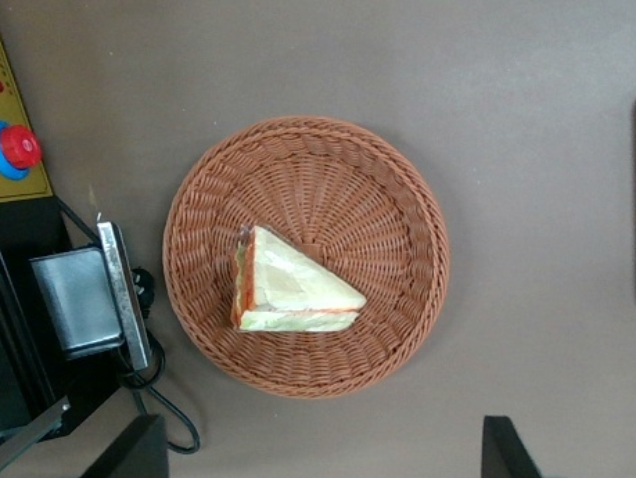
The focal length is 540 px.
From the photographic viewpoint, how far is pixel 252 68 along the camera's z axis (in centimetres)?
57.9

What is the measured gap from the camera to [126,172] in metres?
0.610

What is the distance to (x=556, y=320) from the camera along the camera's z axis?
23.16 inches

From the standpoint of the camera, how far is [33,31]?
595 millimetres

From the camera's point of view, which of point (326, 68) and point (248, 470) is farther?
point (248, 470)

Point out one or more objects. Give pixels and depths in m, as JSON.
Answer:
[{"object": "basket", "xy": [306, 257], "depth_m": 0.564}, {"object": "sandwich", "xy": [291, 287], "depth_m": 0.517}]

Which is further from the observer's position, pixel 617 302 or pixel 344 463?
pixel 344 463

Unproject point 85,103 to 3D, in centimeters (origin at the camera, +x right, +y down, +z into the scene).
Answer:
(-24.7, -14.5, 60.2)

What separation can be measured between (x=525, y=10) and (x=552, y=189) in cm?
18.9

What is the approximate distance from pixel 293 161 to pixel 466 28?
0.228m

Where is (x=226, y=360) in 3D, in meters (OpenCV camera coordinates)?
(-0.096, 0.129, 0.576)

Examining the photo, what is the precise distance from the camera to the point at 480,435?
2.029ft

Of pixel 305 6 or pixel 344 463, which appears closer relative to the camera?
pixel 305 6

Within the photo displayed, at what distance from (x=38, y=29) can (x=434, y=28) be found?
1.358 feet

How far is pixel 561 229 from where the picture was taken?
0.572m

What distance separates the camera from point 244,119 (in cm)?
58.8

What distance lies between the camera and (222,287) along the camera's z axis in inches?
23.88

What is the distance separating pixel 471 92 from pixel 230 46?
0.847 ft
